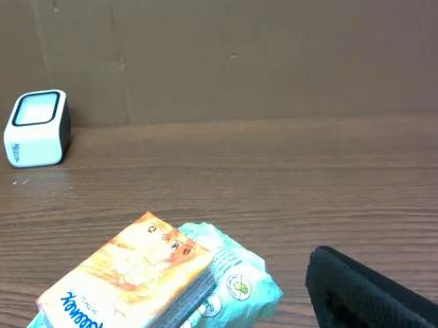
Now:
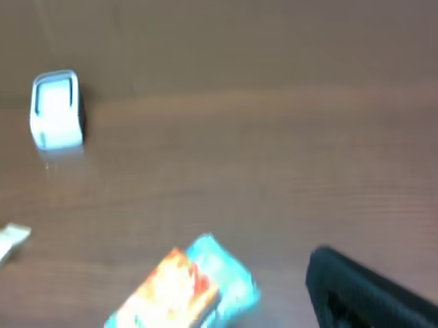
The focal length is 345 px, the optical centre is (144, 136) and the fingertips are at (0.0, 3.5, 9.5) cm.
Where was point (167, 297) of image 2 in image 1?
[127, 271]
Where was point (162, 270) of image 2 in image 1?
[125, 236]
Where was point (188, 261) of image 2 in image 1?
[166, 226]
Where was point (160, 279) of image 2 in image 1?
[120, 248]
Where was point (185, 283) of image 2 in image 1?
[157, 251]
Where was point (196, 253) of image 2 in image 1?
[184, 231]
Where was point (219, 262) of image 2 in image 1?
[216, 241]
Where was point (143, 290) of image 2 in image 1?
[92, 262]
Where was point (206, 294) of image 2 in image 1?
[190, 266]
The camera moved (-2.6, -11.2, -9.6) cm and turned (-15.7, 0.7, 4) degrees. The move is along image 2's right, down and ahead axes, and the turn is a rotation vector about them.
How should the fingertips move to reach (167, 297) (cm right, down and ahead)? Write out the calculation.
In image 1: (127, 271)
Lens distortion: small
Without the rotation = (127, 271) rotated by (15.7, -0.7, -4) degrees = (130, 171)
Shift in y = 171 - 297 = -126 px
Pixels from centre = 171 - 136 = 35 px
Depth = (focal length * move down - pixels from centre * move ahead) / shift = (345 * (-11.2) - 35 * (-9.6)) / (-126) = (-3864 - (-336)) / (-126) = -3528 / (-126) = 28.0 cm
Right of the camera ~ 1.9 cm
Down from the camera ~ 13.2 cm
From the fingertips = (right, down, depth) - fingertips = (1.9, 13.2, 28.0) - (0.0, 3.5, 9.5) = (1.9, 9.7, 18.5) cm
Between the fingers? no
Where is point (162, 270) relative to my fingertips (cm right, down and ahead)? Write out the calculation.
In image 1: (125, 236)
Lens distortion: small
Without the rotation = (125, 236) rotated by (15.7, -0.7, -4) degrees = (125, 140)
Shift in y = 140 - 270 = -130 px
Pixels from centre = 140 - 136 = 4 px
Depth = (focal length * move down - pixels from centre * move ahead) / shift = (345 * (-11.2) - 4 * (-9.6)) / (-130) = (-3864 - (-38.4)) / (-130) = -3825.6 / (-130) = 29.4 cm
Right of the camera = (x - centre x) * depth / focal length = (162 - 144) * 29.4 / 345 = 1.5 cm
Down from the camera = (y - centre y) * depth / focal length = (270 - 136) * 29.4 / 345 = 11.4 cm
From the fingertips = (right, down, depth) - fingertips = (1.5, 11.4, 29.4) - (0.0, 3.5, 9.5) = (1.5, 7.9, 19.9) cm
Between the fingers? no
